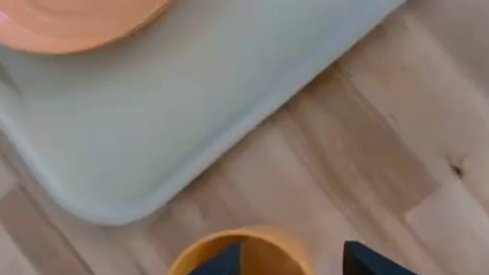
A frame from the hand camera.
[request] Would a gripper entering from the left border of the photo reach the orange-tan plate at pixel (43, 18) sooner than one entering from the right border?
[reply] Yes
[request] To reach the orange-tan plate at pixel (43, 18) from the image centre, should the gripper move towards or away from the image's left edge?
[reply] Towards
